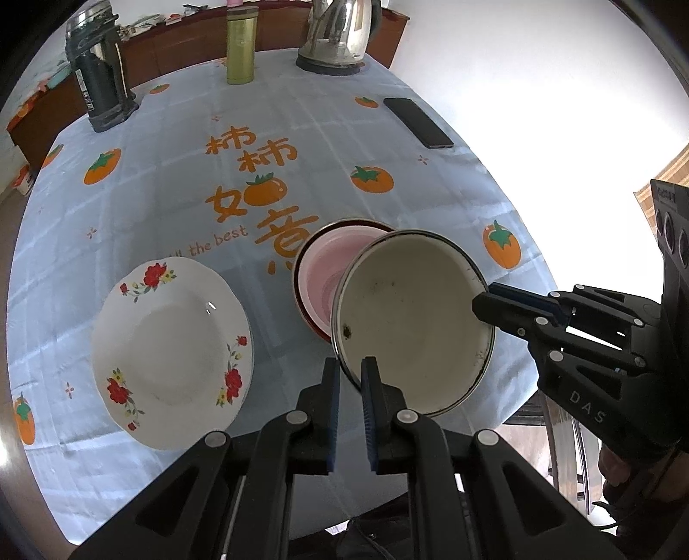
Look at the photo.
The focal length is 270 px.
- how far away is the black phone at (417, 122) from the camera in this shot
Answer in a sentence.
- The depth is 16.6 inches.
- Estimate how far the cream enamel bowl at (413, 318) lies from the white floral plate at (172, 349) in the physical scene. Tell me briefly.
- About 8.8 inches, straight-line.
- Please report the distance between the lens and the cream enamel bowl at (413, 318). Tell me briefly.
- Roughly 7.3 inches from the viewpoint.
- Depth to the pink bowl at (323, 267), please. Tell me briefly.
- Roughly 9.6 inches from the viewpoint.
